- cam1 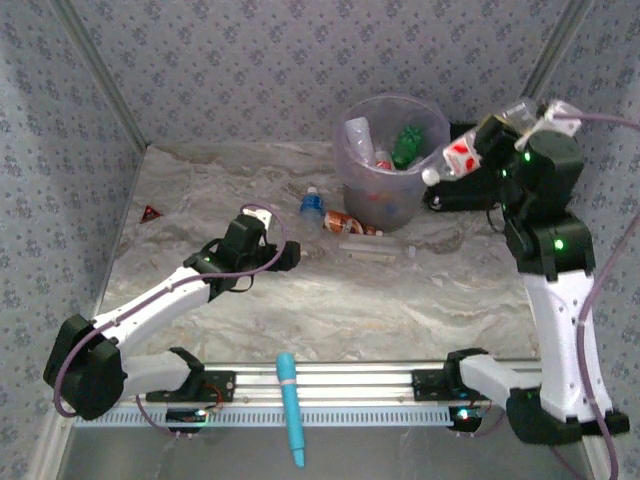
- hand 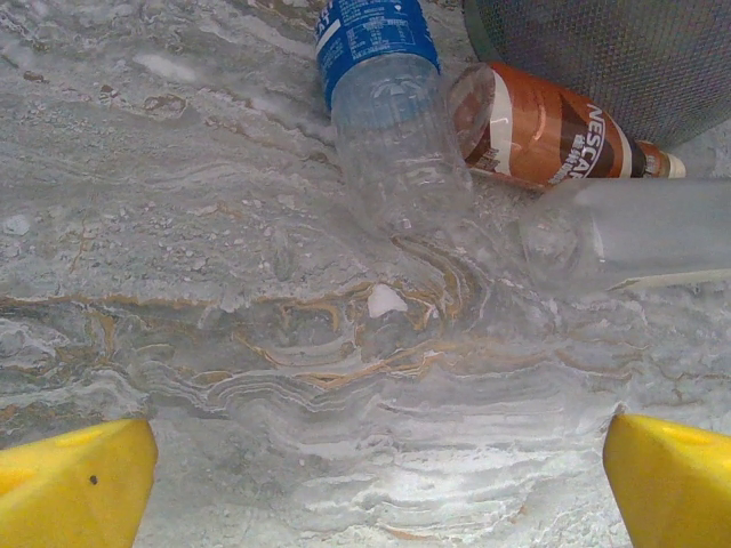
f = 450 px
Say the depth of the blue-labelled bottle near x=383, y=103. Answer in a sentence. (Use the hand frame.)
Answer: It's 213 mm away.
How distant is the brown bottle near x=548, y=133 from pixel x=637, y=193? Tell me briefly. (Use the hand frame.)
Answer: Looks like 58 mm.
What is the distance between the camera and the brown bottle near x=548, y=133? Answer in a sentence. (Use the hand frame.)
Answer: It's 233 mm away.
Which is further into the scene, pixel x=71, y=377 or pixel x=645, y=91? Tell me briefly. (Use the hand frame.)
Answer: Pixel x=645, y=91, I'd say.
